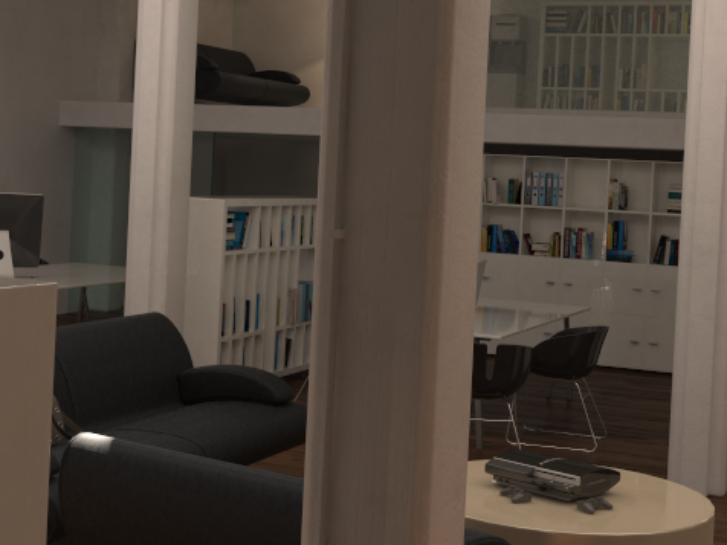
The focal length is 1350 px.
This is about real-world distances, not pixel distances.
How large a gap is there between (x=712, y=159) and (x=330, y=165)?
6300 millimetres

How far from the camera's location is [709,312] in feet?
32.3

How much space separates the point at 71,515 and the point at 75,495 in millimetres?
100

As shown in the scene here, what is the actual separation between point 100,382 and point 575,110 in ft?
30.9

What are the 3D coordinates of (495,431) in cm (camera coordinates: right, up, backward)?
(116, -139, -1202)

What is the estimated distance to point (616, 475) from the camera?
7.36 meters

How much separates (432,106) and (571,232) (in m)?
12.6

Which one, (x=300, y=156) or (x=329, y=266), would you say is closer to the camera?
(x=329, y=266)

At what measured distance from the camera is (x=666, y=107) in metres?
16.4

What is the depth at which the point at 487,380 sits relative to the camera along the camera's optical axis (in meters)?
10.2

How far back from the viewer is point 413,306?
13.1ft

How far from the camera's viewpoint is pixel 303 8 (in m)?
22.3

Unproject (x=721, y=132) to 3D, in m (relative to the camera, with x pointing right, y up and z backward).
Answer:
(2.58, 1.01, -9.73)

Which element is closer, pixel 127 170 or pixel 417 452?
pixel 417 452

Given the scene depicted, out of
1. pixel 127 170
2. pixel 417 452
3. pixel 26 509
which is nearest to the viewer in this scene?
pixel 26 509

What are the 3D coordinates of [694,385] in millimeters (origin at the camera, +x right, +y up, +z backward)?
(2397, -814, -9916)

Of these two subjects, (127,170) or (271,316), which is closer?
(271,316)

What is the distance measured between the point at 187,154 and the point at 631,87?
6.84m

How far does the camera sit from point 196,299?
12536 millimetres

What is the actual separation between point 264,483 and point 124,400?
4.29 m

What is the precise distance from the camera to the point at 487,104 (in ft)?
56.6

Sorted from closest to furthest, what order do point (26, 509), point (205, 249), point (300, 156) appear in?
point (26, 509)
point (205, 249)
point (300, 156)

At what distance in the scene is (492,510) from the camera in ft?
22.6
